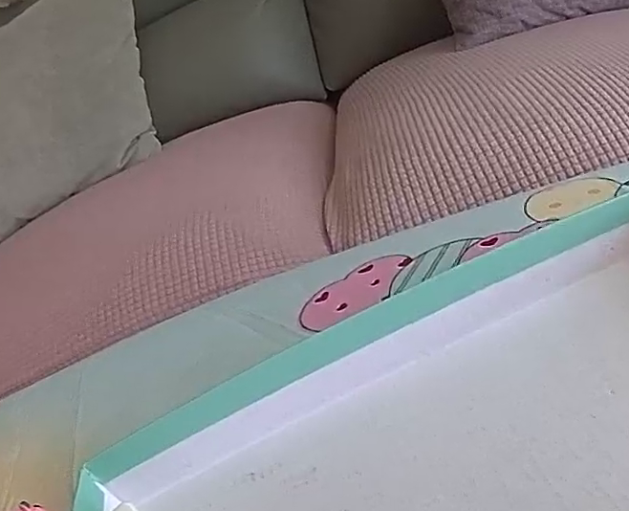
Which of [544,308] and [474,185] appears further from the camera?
[474,185]

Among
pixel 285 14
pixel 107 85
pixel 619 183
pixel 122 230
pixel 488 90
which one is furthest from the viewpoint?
pixel 285 14

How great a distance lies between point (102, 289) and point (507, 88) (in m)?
0.38

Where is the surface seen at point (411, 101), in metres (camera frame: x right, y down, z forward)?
(0.087, -0.152, 0.562)

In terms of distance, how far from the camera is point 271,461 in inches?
8.66

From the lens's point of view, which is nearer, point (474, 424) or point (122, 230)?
point (474, 424)

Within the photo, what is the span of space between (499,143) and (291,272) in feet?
0.61

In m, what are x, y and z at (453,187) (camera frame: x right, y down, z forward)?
(0.096, -0.049, 0.408)

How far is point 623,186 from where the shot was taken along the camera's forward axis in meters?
0.29

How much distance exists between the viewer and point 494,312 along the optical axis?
228 millimetres

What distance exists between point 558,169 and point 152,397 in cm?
29.3

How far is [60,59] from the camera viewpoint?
811 mm

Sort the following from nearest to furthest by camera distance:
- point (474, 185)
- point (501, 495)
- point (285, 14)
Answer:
point (501, 495) < point (474, 185) < point (285, 14)

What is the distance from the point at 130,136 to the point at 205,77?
15.1 cm

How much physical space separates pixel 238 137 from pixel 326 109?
19.2 cm

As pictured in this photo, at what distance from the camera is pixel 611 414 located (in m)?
0.17

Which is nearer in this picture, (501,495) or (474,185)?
(501,495)

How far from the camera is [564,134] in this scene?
39.4cm

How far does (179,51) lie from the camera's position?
880mm

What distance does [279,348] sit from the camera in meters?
0.28

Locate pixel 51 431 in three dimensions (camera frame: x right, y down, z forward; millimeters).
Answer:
(-164, 92, 319)

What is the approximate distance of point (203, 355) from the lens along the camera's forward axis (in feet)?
1.03
